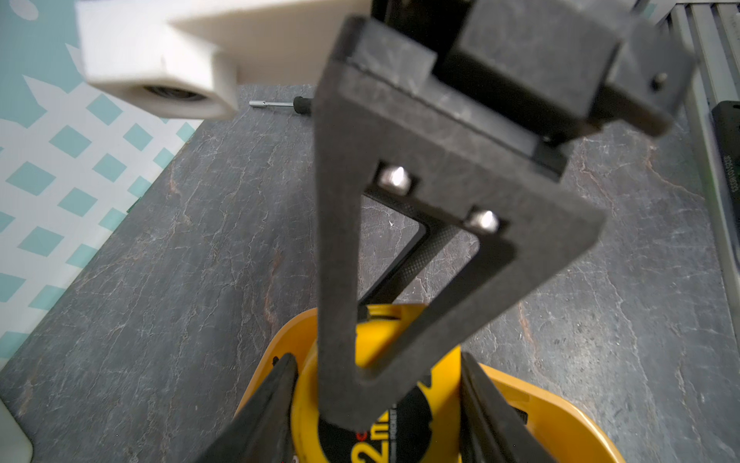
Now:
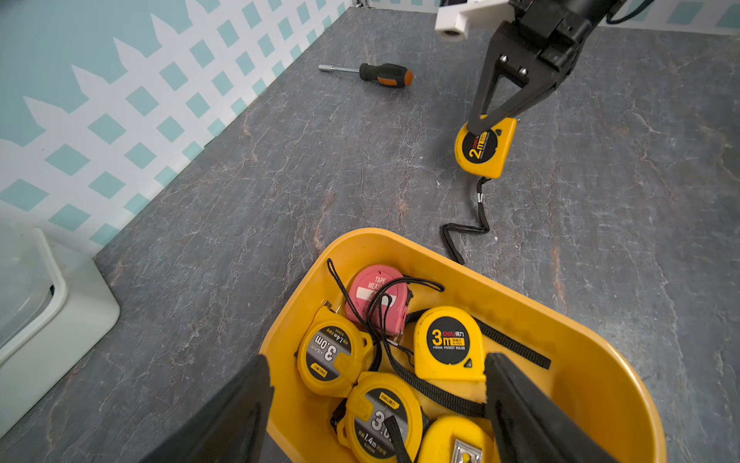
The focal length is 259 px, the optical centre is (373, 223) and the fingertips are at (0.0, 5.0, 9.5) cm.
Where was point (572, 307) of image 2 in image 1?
[540, 345]
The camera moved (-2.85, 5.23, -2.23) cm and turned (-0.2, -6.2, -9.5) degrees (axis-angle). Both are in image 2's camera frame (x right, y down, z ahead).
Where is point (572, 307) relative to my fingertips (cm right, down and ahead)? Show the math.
Match in image 1: (540, 345)
Lens distortion: small
Without the rotation = (540, 345) rotated by (0.2, 6.2, 9.5) degrees = (557, 383)
Parallax in y = 383 - 307 = 76 px
Pixels from centre = 383 - 223 = 160 px
Depth = (focal length × move down - pixels from centre × move ahead) / parallax = (259 × 5.23 - 160 × (-2.23)) / 76 = (1354.57 - (-356.8)) / 76 = 1711.37 / 76 = 22.5 cm
Right of the camera ≈ 17.3 cm
Down from the camera ≈ 6.8 cm
From the fingertips = (right, down, depth) - fingertips = (17.3, 6.8, 22.5) - (0.0, 5.0, 9.5) = (17.3, 1.8, 13.0) cm
Would the fingertips close on that exact spot? no
